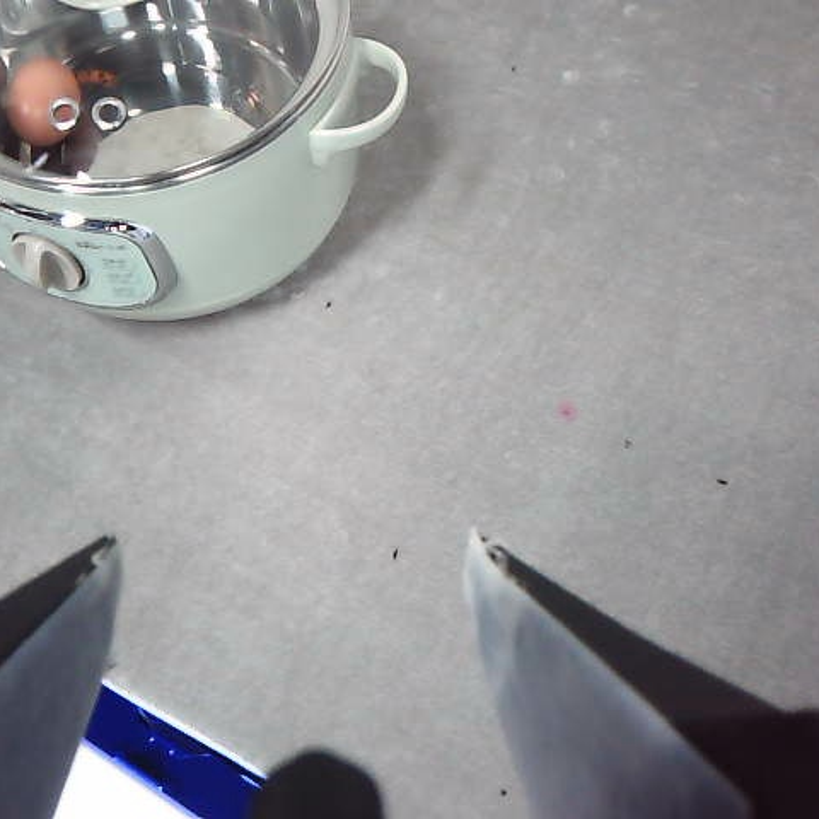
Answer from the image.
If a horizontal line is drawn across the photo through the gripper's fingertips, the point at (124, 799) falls below it.
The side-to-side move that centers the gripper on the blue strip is 0.077 m to the left.
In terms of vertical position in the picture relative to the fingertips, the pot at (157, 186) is further up.
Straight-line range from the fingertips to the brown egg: 0.416 m.
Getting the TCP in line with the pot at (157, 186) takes 0.071 m to the left and 0.037 m up.
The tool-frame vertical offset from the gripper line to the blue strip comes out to 0.225 m down.
